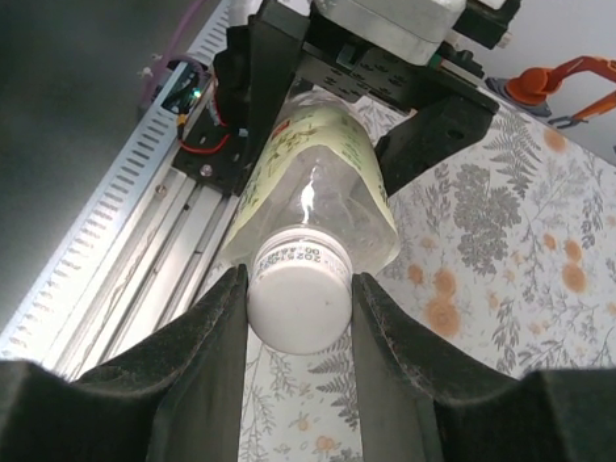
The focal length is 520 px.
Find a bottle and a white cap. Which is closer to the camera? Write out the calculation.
Bottle: pixel (314, 225), depth ≈ 16.4 cm
White cap: pixel (300, 284), depth ≈ 13.8 cm
Depths: 13.8 < 16.4
Closer to the camera: white cap
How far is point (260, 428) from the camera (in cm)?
46.7
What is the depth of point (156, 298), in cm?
48.0
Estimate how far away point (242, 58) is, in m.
0.475
